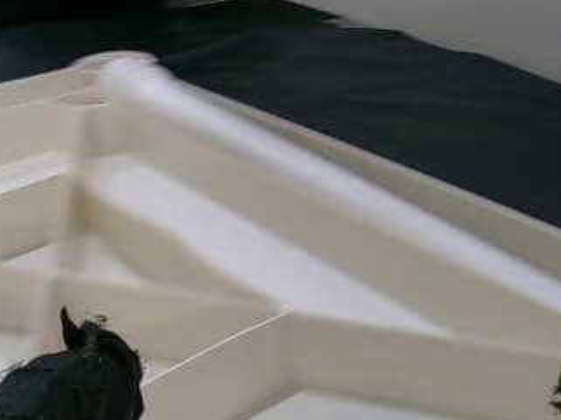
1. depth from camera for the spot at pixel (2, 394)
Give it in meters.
0.08m
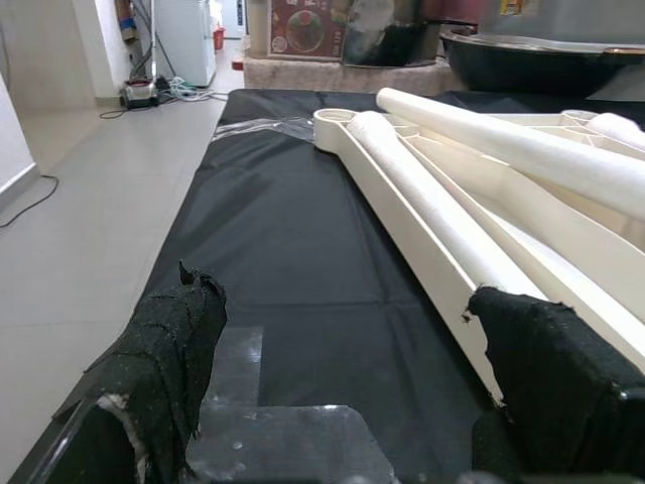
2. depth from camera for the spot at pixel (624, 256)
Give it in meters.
0.27m
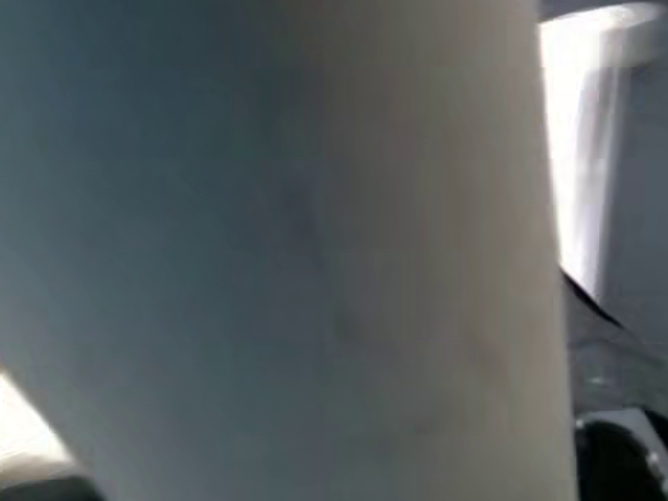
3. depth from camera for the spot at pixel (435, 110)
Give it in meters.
0.04m
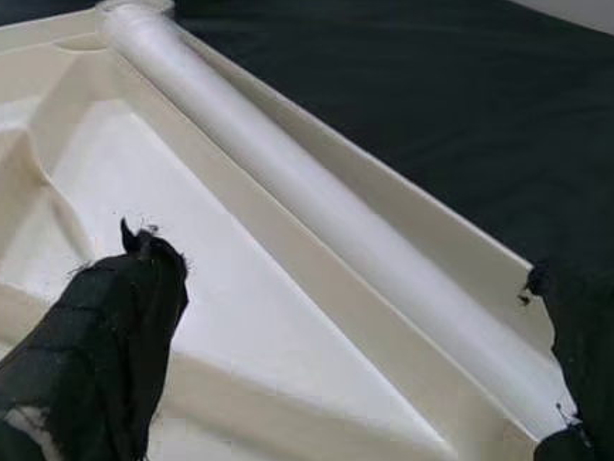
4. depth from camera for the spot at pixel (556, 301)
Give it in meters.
0.10m
